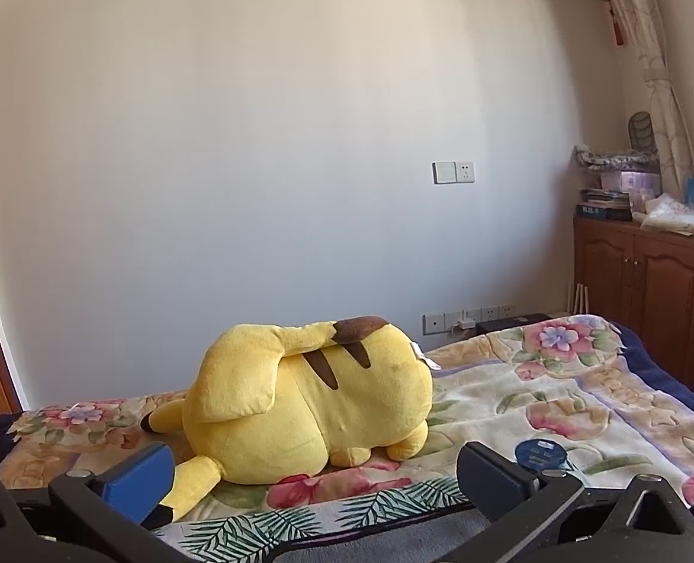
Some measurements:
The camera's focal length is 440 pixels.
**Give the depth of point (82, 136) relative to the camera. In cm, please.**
around 132.5 cm

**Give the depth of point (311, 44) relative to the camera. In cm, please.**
around 142.4 cm

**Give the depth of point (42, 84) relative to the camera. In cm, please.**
around 124.5 cm

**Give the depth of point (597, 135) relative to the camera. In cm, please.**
around 167.0 cm

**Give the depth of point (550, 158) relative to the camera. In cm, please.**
around 165.4 cm

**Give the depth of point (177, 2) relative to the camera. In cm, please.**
around 129.4 cm

